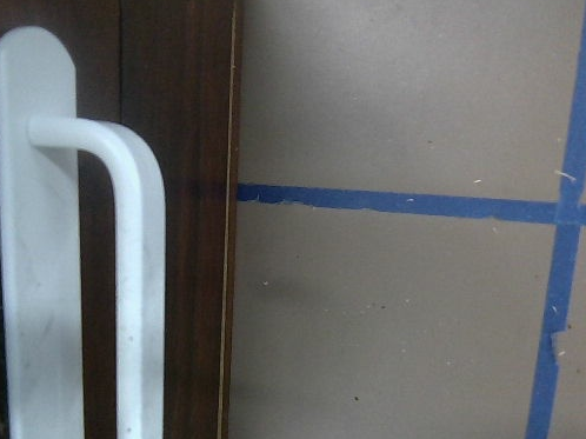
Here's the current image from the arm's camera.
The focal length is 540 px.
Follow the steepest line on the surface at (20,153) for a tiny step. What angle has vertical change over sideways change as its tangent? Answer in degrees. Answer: 83
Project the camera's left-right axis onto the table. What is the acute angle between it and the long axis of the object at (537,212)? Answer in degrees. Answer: 3
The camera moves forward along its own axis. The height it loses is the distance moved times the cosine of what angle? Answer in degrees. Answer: 15
